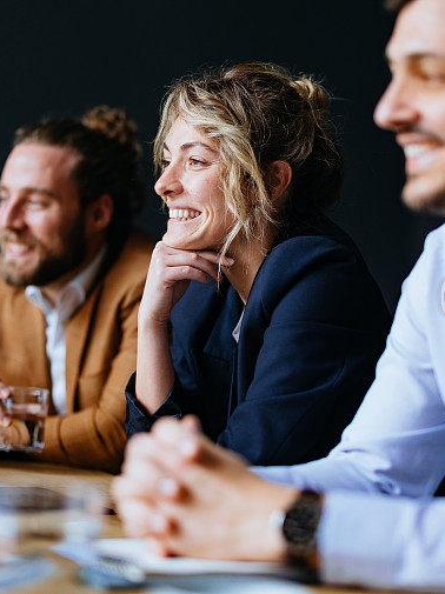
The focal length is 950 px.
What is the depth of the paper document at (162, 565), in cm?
94.4
